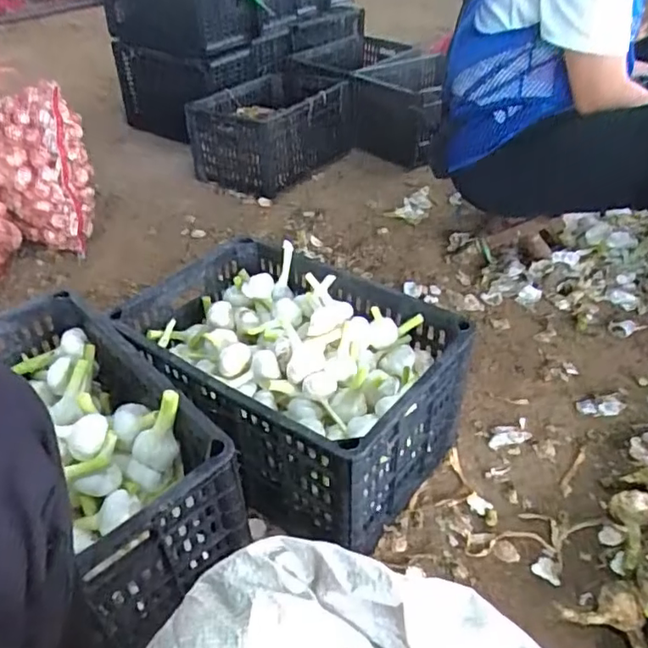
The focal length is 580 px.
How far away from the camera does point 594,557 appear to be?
0.754 meters

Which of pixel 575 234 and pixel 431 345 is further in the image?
pixel 575 234

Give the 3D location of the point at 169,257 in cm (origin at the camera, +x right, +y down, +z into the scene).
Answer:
(-39.5, -17.0, 147.0)

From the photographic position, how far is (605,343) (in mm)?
1147

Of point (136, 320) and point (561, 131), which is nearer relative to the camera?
point (136, 320)

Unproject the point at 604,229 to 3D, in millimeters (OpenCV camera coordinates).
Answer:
(653, -220, 1341)

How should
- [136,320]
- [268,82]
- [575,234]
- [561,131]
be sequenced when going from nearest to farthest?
[136,320] < [561,131] < [575,234] < [268,82]

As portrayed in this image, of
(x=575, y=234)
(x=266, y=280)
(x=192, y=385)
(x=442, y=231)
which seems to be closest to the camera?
(x=192, y=385)

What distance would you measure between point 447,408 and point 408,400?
0.191 metres

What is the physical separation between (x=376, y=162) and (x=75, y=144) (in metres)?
0.969

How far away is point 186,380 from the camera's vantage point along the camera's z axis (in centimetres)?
74.5

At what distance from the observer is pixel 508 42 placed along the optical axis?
4.013ft

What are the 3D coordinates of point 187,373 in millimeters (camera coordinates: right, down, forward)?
(-171, 62, 725)

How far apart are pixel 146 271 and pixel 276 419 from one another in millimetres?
998

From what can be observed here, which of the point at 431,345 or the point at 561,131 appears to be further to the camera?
the point at 561,131

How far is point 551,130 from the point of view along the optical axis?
1186 millimetres

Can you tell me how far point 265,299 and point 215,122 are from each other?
989mm

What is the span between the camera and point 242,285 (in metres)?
0.929

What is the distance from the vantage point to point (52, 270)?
1292 millimetres

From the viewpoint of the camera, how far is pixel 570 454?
2.961ft

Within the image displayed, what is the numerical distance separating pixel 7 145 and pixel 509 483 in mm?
1135

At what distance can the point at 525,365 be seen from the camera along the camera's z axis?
108.7 centimetres

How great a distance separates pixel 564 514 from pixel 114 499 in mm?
604
